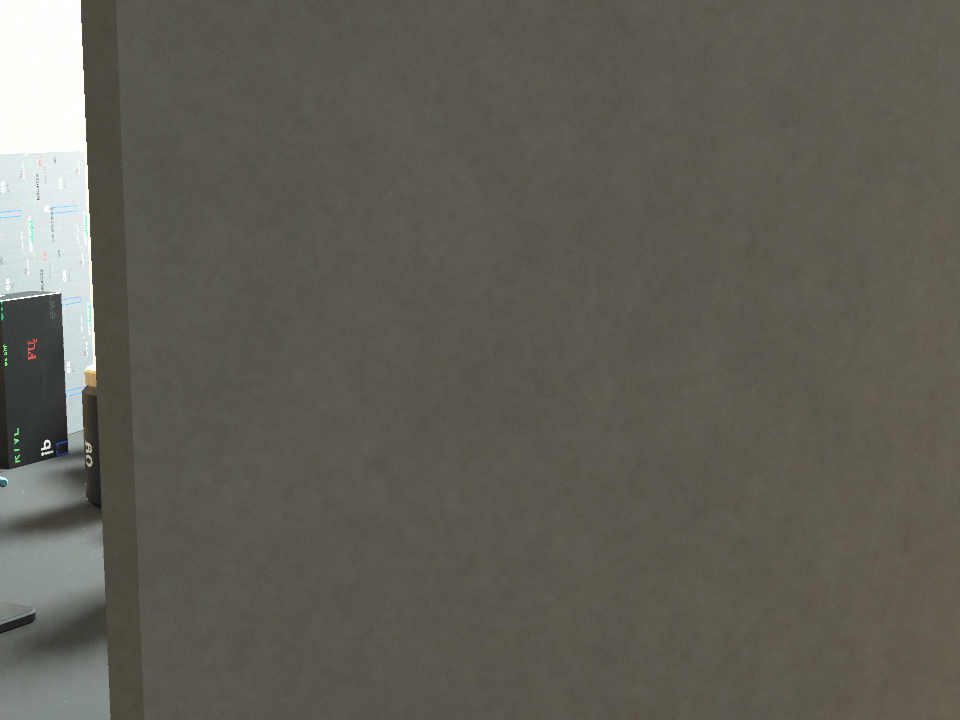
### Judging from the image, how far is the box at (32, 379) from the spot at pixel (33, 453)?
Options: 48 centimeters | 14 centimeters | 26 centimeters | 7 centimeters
7 centimeters

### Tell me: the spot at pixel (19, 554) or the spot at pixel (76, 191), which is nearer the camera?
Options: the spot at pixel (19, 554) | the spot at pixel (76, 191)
the spot at pixel (19, 554)

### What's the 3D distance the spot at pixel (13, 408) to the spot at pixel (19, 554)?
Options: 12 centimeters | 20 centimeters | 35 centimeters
35 centimeters

